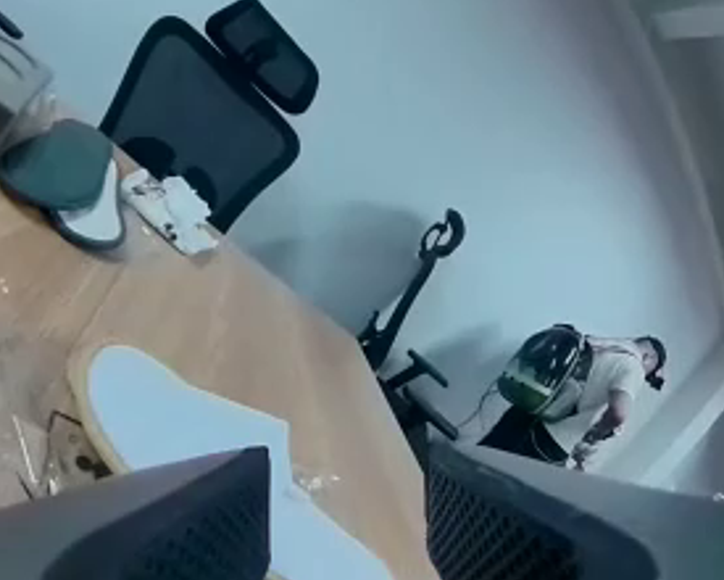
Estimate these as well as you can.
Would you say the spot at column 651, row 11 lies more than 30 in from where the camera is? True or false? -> True
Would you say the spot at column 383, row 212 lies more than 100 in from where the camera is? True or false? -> False
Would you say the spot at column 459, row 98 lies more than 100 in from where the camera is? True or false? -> False
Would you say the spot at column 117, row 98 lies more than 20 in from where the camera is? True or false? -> True
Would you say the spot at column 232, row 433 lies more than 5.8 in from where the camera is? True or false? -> True
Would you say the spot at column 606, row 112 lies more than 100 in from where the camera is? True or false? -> False
